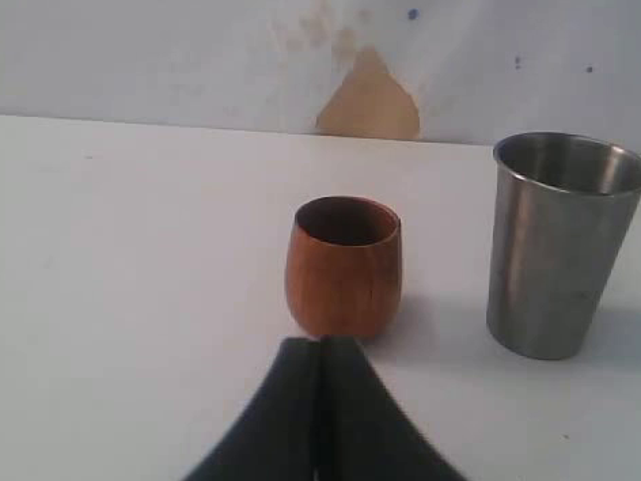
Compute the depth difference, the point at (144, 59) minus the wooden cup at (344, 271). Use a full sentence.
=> Relative to the camera, the point at (144, 59) is deeper than the wooden cup at (344, 271) by 30 cm.
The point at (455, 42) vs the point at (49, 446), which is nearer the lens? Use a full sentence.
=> Between the point at (455, 42) and the point at (49, 446), the one that comes first in depth is the point at (49, 446).
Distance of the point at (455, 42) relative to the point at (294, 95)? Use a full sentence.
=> In the real scene, the point at (294, 95) and the point at (455, 42) are separated by 17 cm, point to point.
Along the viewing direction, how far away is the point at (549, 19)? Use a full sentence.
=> The range from the camera to the point at (549, 19) is 64 cm.
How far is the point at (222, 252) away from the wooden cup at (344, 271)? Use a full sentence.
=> The distance from the point at (222, 252) to the wooden cup at (344, 271) is 15 cm.
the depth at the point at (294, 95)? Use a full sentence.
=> From the lens, the point at (294, 95) is about 69 cm away.
